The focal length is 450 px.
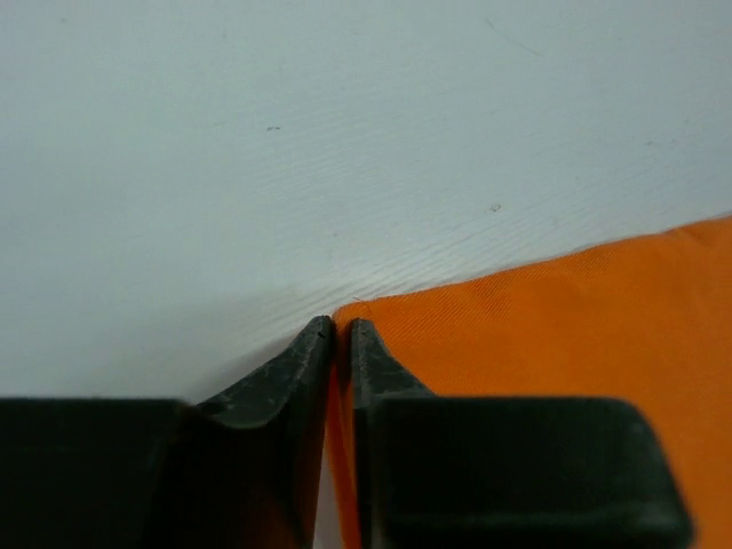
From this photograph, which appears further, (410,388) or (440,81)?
(440,81)

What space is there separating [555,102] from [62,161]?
25.1 cm

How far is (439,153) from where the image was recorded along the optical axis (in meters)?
0.228

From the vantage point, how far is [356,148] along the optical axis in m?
0.217

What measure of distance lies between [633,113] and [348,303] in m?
0.216

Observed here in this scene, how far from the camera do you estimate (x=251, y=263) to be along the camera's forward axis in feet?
0.633

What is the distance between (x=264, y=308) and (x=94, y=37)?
0.466ft

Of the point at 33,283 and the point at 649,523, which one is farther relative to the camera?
the point at 33,283

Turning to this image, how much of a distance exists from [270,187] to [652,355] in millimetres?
209

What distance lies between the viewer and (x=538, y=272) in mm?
220

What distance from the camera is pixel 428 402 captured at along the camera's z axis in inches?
1.37

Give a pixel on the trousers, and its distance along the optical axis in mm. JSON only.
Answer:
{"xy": [572, 320], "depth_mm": 219}

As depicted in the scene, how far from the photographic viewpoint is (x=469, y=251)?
0.221 meters

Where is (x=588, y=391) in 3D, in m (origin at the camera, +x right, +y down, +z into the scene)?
(0.111, 0.054, 0.215)

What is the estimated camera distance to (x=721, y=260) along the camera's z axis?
0.827 ft

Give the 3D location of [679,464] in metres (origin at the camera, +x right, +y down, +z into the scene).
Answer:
(0.161, 0.093, 0.221)

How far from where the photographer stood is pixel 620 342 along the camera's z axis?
0.225m

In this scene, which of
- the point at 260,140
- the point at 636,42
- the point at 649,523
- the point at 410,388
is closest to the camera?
the point at 649,523
